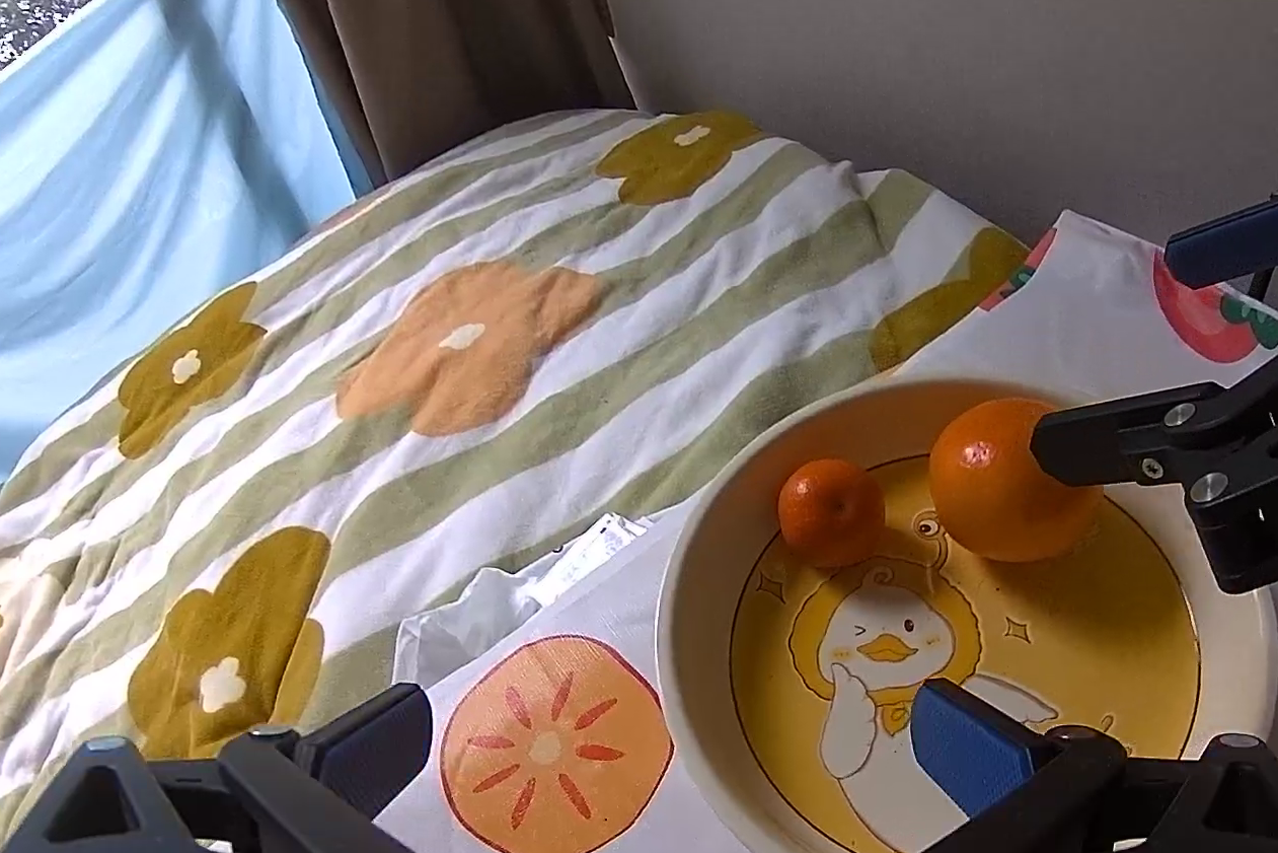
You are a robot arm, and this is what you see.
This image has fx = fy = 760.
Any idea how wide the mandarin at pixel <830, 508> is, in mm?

37 mm

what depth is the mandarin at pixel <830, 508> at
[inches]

9.8 in

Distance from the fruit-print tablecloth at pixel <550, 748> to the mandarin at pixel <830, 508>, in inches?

5.0 in

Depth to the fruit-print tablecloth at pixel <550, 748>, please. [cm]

25.3 cm

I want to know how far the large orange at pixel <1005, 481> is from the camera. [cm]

22.2 cm

